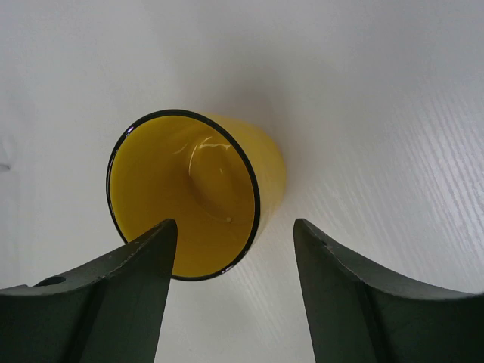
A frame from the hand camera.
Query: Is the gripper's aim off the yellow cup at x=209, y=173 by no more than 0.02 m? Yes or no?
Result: no
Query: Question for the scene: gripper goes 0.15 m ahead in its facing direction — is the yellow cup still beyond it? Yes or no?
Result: no
